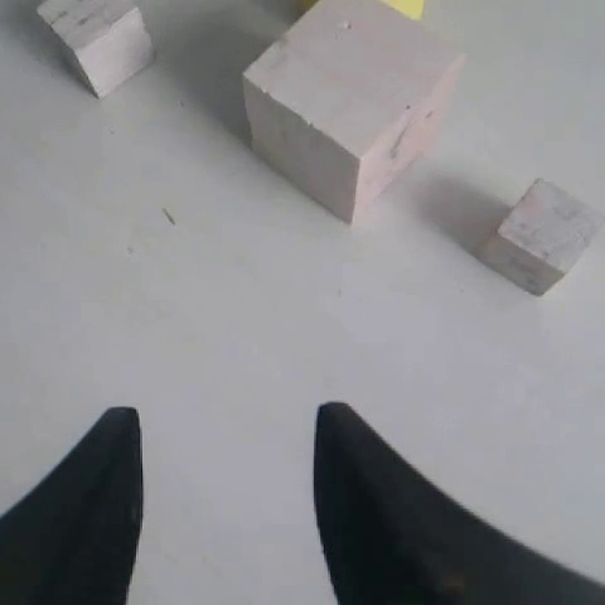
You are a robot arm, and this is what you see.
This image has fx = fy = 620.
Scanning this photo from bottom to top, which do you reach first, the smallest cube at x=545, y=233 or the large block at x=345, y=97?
The smallest cube
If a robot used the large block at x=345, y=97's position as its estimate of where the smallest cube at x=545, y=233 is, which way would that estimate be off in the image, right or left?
Left
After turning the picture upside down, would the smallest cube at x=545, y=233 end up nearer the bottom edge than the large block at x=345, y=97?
No
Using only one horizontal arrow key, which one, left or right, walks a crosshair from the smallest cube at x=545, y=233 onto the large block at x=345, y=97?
Left
